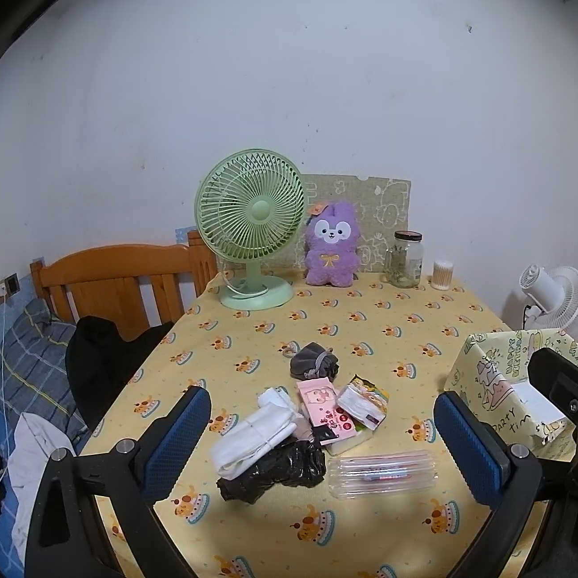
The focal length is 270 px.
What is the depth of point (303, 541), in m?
0.17
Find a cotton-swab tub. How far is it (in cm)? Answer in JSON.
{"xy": [443, 273], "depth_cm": 66.8}
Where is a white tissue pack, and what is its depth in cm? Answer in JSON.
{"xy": [362, 405], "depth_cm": 25.6}
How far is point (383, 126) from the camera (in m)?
0.61
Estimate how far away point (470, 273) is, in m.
0.80
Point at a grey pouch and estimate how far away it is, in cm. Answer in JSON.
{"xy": [314, 360], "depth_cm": 35.4}
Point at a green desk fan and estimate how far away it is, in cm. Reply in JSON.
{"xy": [251, 222], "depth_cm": 44.5}
